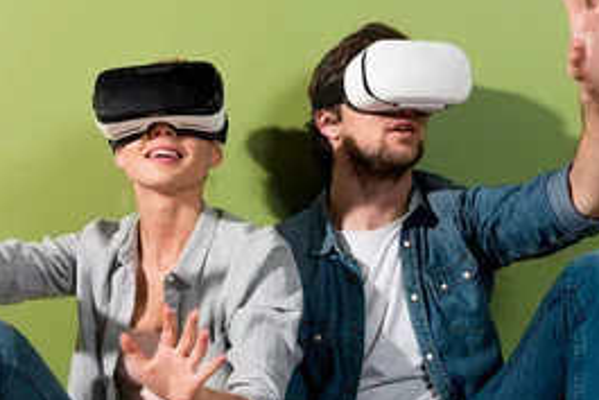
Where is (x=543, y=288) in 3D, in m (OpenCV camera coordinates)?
(0.46, 0.17, 2.44)

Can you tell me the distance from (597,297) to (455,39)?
857 millimetres

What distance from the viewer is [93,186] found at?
7.68 feet

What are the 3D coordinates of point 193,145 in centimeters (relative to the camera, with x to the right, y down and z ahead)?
(-16, -8, 192)

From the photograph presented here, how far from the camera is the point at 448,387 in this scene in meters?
1.98

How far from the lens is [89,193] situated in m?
2.34

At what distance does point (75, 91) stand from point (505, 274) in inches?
34.7

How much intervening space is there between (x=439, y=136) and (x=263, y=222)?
1.22 ft

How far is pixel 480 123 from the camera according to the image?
242 cm

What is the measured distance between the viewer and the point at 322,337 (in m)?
2.03

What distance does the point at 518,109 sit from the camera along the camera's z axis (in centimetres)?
243

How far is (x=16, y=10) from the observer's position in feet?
7.65

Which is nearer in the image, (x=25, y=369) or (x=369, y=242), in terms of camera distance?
(x=25, y=369)

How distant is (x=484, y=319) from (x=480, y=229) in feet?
0.48

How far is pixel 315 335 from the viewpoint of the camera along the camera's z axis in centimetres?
204

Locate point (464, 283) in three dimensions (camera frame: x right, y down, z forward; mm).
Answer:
(264, 135, 2047)

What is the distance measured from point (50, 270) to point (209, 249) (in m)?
0.27

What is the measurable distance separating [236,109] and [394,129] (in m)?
0.42

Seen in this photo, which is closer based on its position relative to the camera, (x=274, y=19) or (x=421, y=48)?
(x=421, y=48)

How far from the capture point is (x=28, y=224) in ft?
7.64

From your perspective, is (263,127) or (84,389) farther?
(263,127)
